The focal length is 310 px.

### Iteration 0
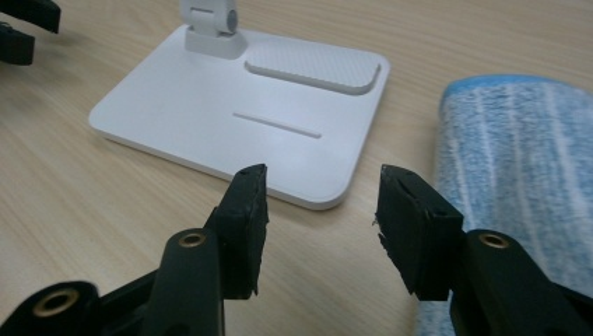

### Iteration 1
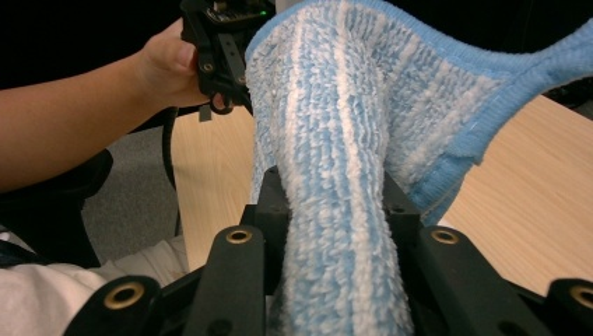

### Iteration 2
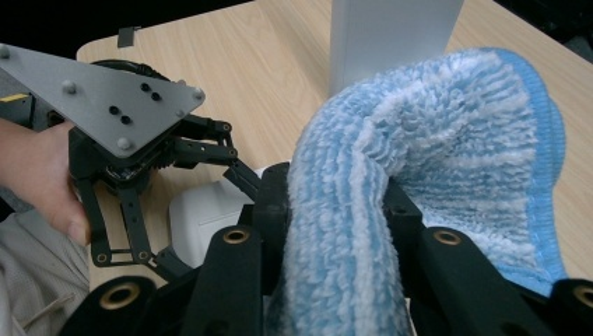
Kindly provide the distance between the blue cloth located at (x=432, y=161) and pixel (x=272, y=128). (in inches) 9.7
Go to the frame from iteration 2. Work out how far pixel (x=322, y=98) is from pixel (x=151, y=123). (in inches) 9.0
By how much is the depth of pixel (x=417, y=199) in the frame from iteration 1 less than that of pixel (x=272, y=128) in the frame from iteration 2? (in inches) 8.0
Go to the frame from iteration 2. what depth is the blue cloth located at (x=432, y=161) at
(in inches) 3.9
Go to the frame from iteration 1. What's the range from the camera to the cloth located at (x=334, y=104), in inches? 3.4
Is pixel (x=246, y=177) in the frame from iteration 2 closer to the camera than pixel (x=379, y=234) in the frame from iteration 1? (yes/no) no
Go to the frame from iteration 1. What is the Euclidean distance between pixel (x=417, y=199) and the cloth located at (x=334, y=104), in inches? 2.6
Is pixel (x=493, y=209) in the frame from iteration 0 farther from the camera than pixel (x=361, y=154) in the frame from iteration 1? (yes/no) yes
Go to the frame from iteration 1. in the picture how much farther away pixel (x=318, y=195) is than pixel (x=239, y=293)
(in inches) 0.8
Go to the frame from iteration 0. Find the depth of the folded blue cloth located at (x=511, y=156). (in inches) 5.0
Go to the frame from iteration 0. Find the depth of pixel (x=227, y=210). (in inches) 2.8
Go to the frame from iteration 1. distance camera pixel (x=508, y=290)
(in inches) 2.2
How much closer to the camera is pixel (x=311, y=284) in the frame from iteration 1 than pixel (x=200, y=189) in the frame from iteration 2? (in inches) 8.4
